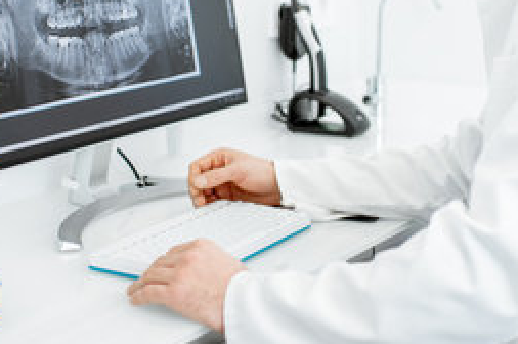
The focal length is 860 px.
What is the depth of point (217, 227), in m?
1.245
